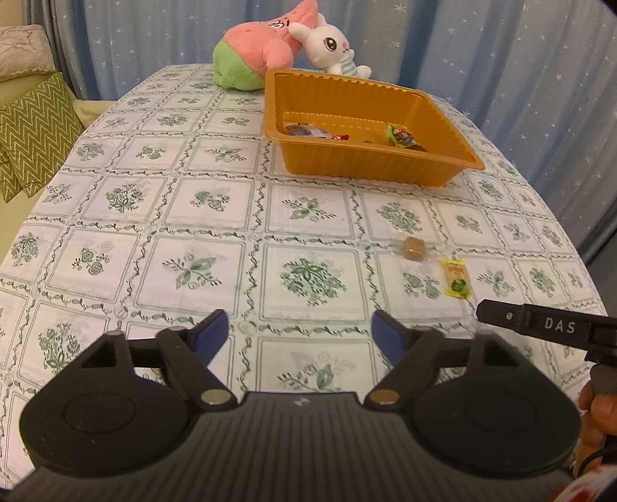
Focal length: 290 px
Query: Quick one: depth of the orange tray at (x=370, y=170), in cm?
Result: I'd estimate 32.0 cm.
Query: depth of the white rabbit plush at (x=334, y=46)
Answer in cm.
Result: Approximately 44.3 cm.
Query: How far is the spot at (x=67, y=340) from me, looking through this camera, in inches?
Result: 6.3 in from the camera.
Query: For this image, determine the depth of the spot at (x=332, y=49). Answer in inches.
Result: Somewhere near 17.5 in.
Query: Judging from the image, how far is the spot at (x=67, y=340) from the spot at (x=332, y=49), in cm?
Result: approx 57.5 cm
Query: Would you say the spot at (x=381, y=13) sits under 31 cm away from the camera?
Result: nope
